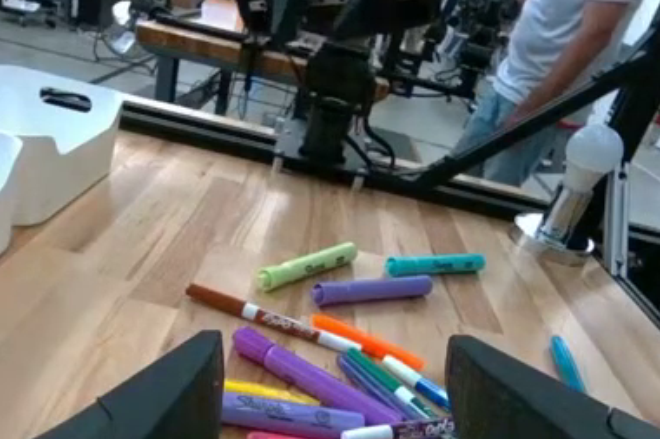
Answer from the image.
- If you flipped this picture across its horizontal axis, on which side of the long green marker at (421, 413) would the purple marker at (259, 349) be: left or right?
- Left.
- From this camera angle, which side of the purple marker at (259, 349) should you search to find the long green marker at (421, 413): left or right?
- Right.
